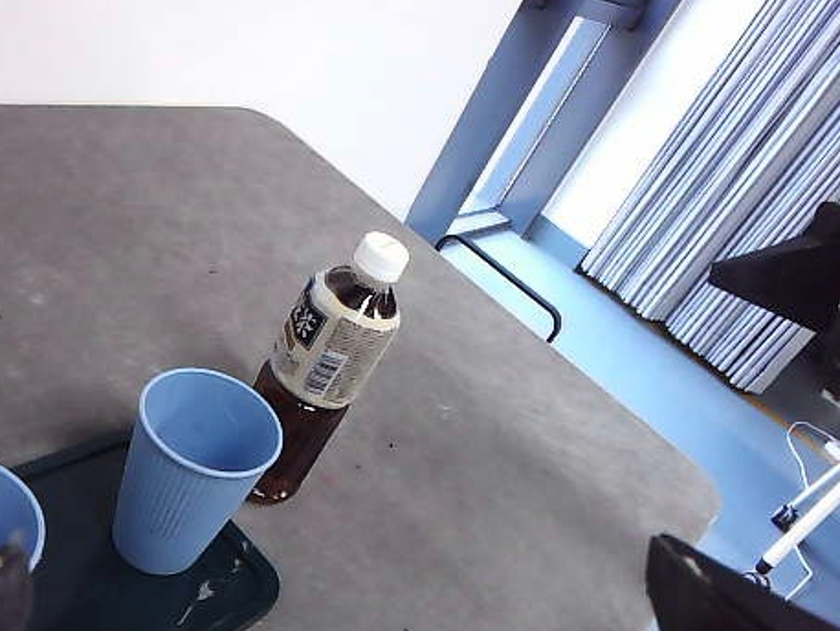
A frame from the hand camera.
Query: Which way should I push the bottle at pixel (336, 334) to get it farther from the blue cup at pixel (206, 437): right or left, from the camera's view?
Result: Right.
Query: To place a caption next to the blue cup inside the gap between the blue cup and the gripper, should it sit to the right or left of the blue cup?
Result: Right.
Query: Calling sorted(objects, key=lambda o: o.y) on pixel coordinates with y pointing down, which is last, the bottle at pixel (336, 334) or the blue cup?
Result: The blue cup.
